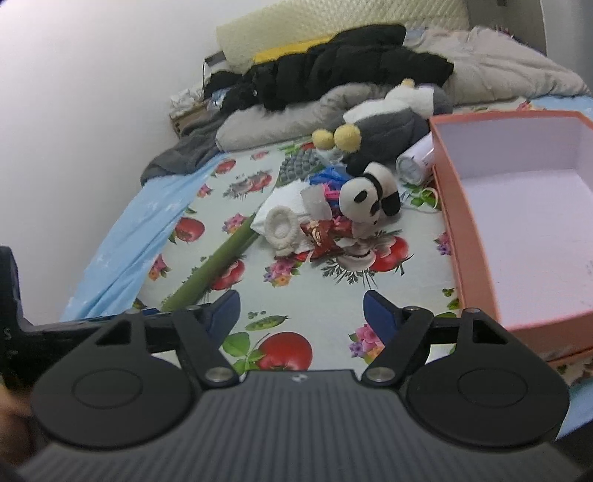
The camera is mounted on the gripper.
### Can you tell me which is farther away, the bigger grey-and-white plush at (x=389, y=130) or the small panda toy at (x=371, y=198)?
The bigger grey-and-white plush

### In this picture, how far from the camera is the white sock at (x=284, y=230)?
Around 430 mm

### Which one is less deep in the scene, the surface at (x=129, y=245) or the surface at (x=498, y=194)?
The surface at (x=498, y=194)

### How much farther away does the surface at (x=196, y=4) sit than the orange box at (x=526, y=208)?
Around 1193 mm

